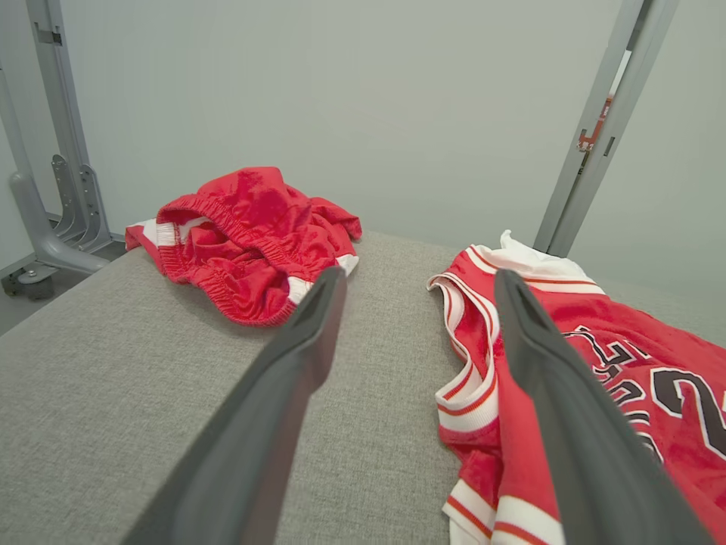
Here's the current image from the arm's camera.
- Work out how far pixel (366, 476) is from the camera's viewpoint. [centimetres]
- 20.6cm
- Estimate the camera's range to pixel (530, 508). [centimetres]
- 15.3cm
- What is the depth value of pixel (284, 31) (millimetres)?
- 636mm
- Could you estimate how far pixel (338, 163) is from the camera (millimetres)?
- 735mm
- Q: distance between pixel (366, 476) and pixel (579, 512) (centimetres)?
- 17.1cm
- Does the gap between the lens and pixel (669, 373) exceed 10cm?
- yes
